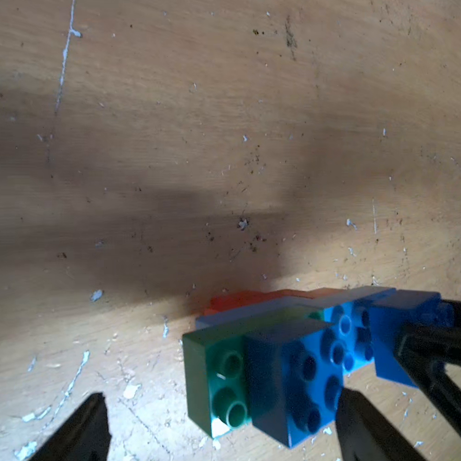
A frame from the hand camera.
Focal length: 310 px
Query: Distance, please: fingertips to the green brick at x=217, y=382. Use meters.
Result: 0.008 meters.
